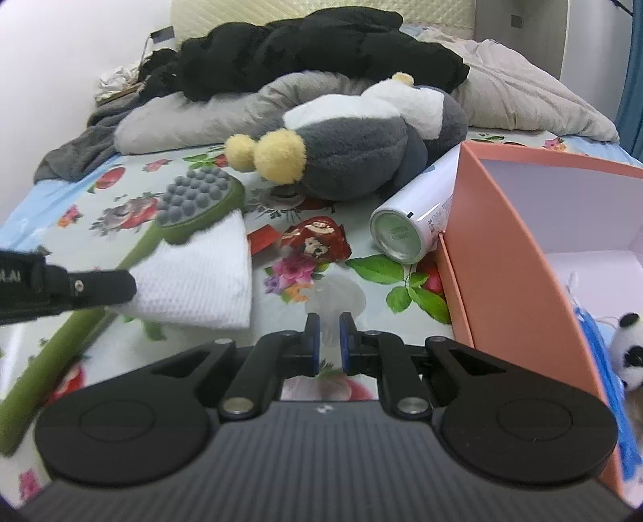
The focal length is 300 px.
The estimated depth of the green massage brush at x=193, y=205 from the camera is 29 cm.
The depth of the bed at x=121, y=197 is 39 cm.
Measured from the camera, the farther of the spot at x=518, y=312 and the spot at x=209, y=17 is the spot at x=209, y=17.
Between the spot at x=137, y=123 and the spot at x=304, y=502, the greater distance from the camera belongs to the spot at x=137, y=123.
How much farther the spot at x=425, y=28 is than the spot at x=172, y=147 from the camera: 39 cm.
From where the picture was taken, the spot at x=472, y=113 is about 46 cm away.
